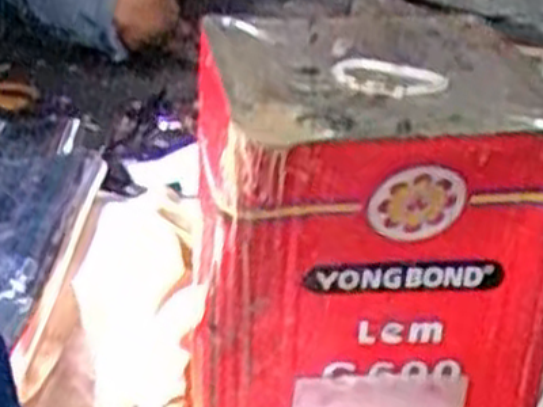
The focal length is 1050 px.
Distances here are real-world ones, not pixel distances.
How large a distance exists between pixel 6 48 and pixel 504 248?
1.140 m

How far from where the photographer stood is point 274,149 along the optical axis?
649mm

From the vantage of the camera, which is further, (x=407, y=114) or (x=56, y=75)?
(x=56, y=75)

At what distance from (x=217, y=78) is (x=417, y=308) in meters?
0.218

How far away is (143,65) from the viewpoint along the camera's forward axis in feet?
5.409

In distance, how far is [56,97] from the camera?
1648 millimetres

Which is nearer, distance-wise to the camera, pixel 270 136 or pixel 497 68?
pixel 270 136

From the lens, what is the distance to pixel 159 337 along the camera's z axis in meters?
1.007

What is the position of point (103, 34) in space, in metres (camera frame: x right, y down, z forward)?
(-0.258, -0.261, 1.674)

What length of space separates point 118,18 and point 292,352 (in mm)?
1035

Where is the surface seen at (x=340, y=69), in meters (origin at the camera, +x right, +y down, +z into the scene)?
(0.052, -0.101, 0.802)

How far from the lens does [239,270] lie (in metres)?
0.711

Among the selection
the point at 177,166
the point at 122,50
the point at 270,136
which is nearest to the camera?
the point at 270,136

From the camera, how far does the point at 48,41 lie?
5.519ft

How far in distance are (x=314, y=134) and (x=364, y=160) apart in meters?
0.035

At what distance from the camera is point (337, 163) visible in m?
0.654

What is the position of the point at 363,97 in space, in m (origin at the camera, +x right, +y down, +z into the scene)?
(0.065, -0.076, 0.749)

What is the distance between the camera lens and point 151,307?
1.026 meters

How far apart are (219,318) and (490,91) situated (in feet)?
0.851

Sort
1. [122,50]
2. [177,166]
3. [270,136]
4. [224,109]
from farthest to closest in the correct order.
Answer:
[122,50]
[177,166]
[224,109]
[270,136]

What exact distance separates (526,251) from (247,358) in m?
0.214

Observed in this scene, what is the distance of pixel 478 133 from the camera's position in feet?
2.203

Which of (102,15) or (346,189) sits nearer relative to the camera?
(346,189)
